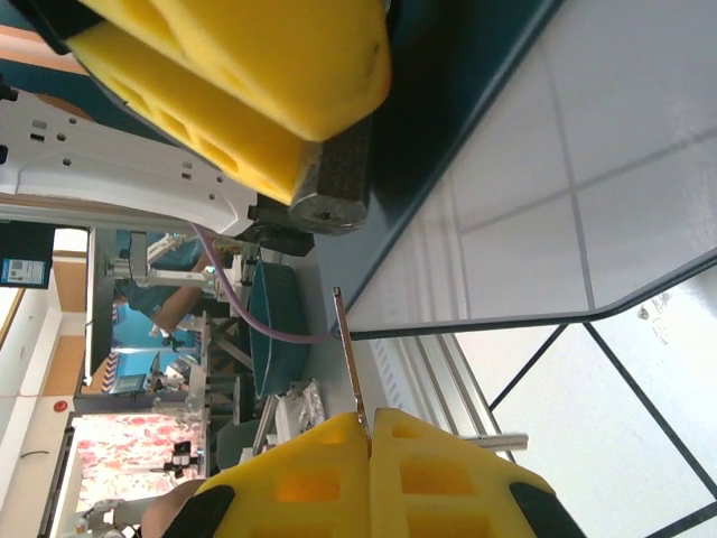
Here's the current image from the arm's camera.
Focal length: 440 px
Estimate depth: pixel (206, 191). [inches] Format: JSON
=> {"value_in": 15.4}
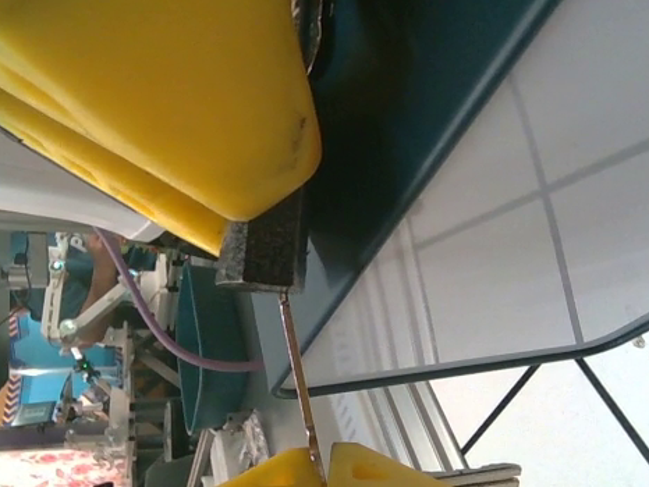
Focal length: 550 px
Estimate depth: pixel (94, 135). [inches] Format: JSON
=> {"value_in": 2.4}
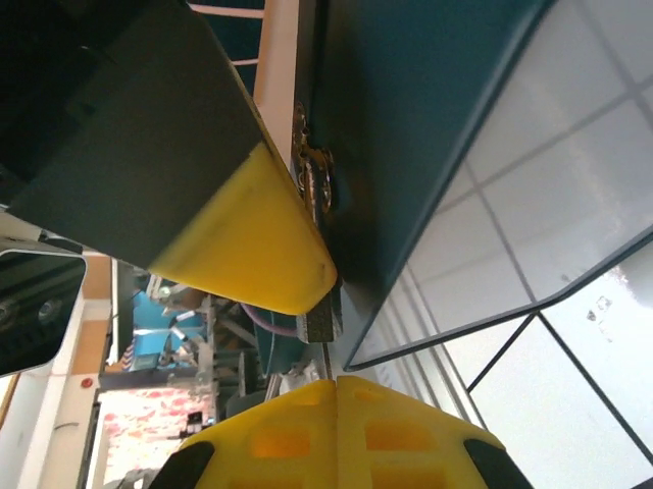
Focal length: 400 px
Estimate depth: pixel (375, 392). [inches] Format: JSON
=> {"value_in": 3.1}
